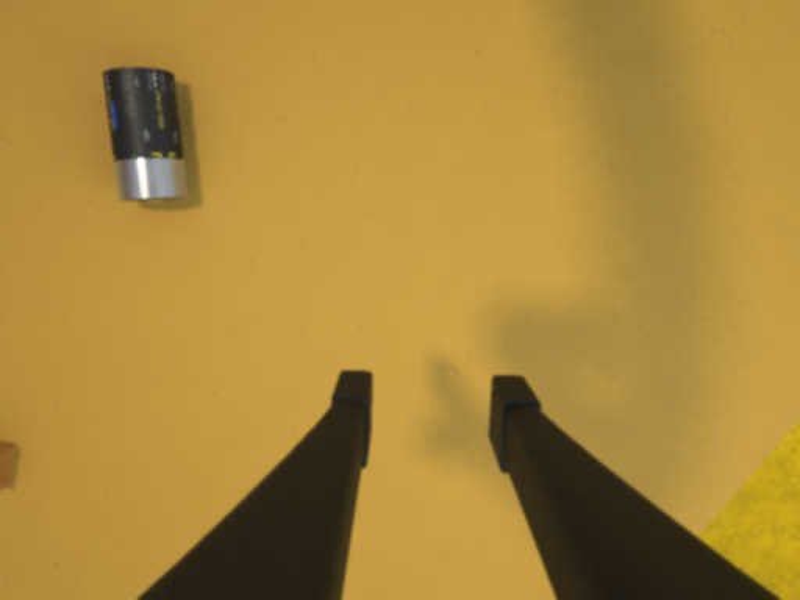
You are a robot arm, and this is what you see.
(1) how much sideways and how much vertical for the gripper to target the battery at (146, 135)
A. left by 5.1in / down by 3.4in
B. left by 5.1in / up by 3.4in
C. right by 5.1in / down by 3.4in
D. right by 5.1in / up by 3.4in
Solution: B.
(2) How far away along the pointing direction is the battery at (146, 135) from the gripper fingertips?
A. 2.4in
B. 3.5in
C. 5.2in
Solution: C.
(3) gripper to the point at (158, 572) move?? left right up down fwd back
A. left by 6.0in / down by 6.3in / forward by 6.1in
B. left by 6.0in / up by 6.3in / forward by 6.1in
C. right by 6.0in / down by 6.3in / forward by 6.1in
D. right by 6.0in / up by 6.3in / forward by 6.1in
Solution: A.
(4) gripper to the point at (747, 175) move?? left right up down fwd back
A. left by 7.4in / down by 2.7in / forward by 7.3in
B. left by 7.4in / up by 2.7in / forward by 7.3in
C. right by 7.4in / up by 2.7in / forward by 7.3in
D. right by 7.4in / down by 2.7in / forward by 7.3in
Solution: C.
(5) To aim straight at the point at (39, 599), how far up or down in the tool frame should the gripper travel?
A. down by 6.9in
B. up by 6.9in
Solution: A.
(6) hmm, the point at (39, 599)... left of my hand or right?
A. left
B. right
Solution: A.
